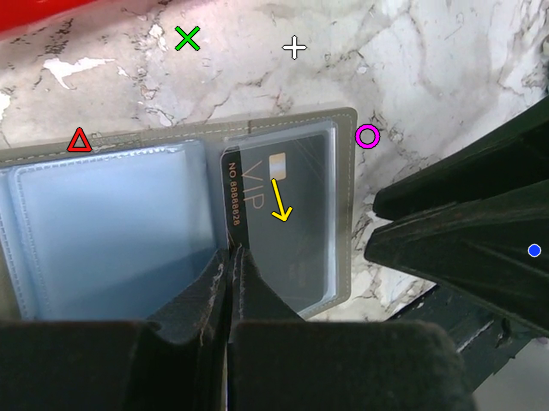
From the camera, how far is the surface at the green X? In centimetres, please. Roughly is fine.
13 centimeters

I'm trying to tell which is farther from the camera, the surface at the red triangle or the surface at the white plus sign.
the surface at the white plus sign

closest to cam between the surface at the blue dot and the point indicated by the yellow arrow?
the surface at the blue dot

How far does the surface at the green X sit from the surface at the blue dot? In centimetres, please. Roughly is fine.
14 centimeters

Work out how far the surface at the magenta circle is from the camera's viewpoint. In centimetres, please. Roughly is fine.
20 centimeters

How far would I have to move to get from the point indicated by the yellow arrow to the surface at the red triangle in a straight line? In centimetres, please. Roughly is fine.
9 centimeters

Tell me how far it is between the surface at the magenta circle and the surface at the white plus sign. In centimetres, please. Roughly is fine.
6 centimeters

